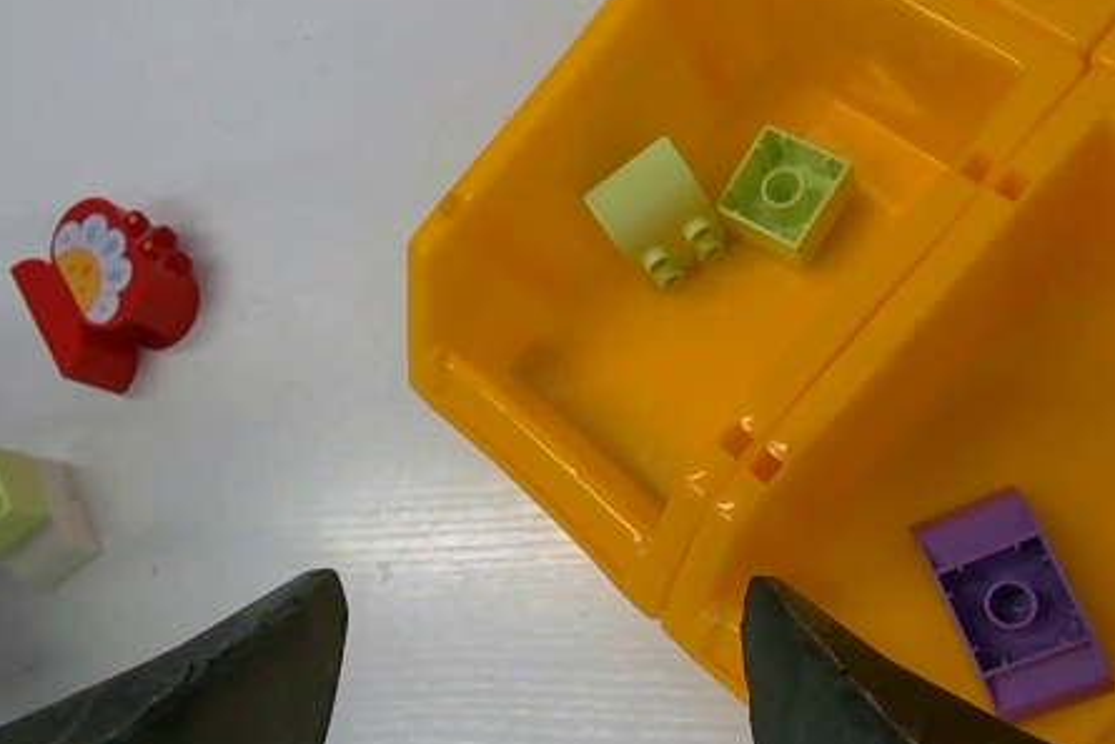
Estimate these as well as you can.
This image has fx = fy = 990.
Give an estimate of the overall length of the small purple plastic brick near (x=1031, y=637). (in millimeters) Roughly is fine. Just the number. 58
From the camera, how far is the small purple plastic brick near (x=1031, y=637), in millimeters? Roughly is fine. Just the number. 262
Jaw opening for the small purple plastic brick near (x=1031, y=637), in millimeters? Roughly is fine. Just the number. 30
